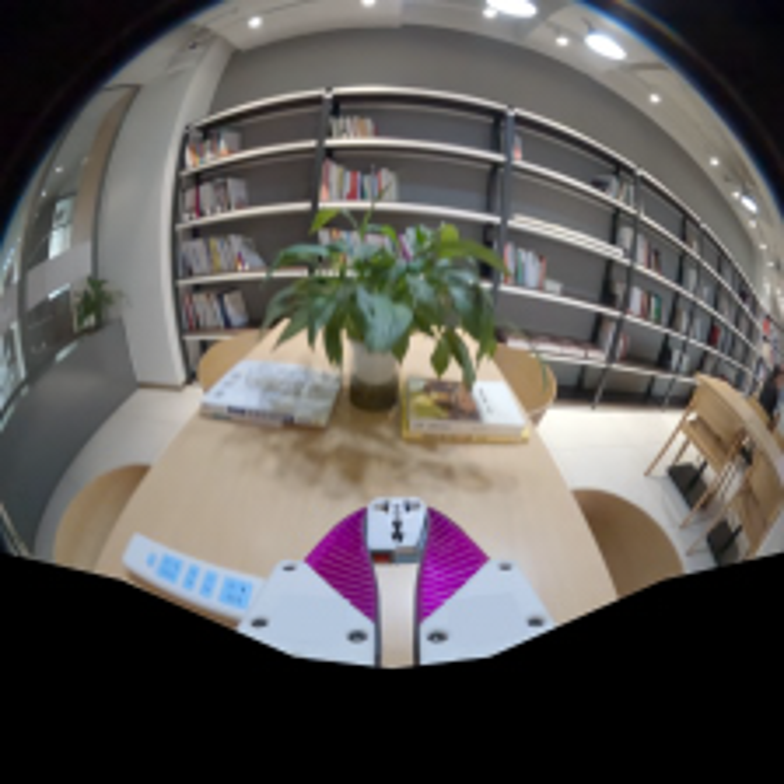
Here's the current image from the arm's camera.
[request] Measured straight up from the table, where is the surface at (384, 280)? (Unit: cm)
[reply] About 24.3 cm
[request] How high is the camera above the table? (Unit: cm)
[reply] About 31.5 cm
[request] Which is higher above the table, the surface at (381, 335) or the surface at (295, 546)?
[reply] The surface at (381, 335)
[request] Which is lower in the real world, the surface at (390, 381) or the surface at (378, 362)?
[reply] The surface at (390, 381)
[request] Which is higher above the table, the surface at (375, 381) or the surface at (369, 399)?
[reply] The surface at (375, 381)
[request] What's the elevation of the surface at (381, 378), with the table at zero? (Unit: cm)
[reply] About 6.5 cm
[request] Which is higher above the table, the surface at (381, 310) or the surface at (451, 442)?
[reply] The surface at (381, 310)
